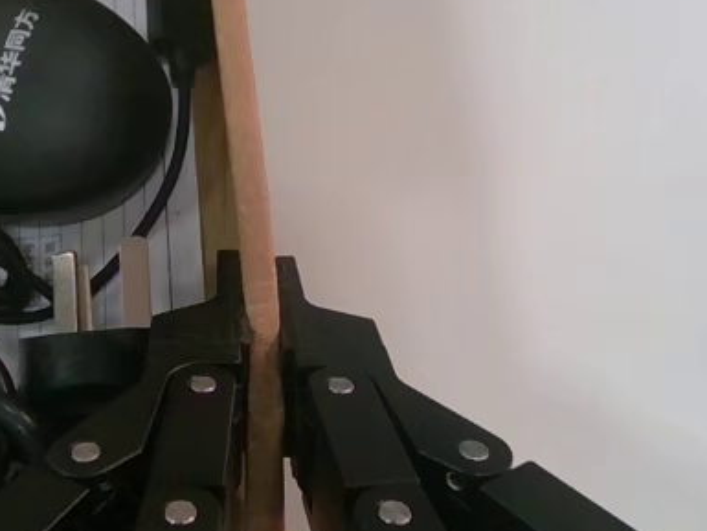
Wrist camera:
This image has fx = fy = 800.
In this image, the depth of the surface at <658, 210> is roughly 223 mm.
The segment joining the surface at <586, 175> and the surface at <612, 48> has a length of 37 mm.
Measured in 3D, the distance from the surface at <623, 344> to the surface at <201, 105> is 124 mm.
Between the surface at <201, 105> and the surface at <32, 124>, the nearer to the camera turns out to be the surface at <32, 124>.
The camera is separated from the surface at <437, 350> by 221 mm.
